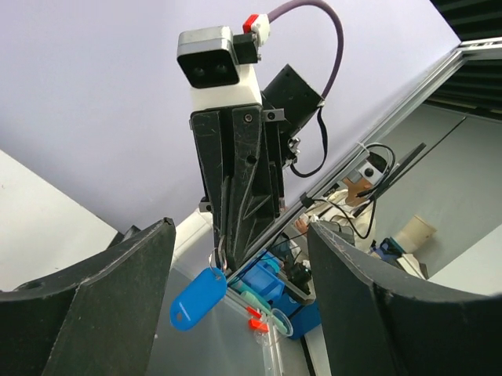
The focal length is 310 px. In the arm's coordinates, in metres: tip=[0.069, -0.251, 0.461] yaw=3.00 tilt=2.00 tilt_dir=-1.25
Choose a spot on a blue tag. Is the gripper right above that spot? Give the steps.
Blue tag: at (206, 290)
Going straight down, the gripper lands: below the image
Gap right in the image ~ 0.020 m
Gap up in the image ~ 0.027 m
Image right, in the arm's axes = (cos(yaw), sin(yaw)) = (cos(3.00), sin(3.00)) = (-0.990, 0.141)
Image up, in the arm's axes = (-sin(yaw), cos(yaw)) = (-0.141, -0.990)
Move = gap right * image right + gap up * image up = 0.020 * (-0.990, 0.141) + 0.027 * (-0.141, -0.990) = (-0.024, -0.024) m
Goal = tip + move = (0.069, -0.251) + (-0.024, -0.024) = (0.045, -0.275) m
Distance to move = sqrt((-0.024)**2 + (-0.024)**2) = 0.034 m
Lined up (within 0.02 m)? 0.034 >= 0.02, so no
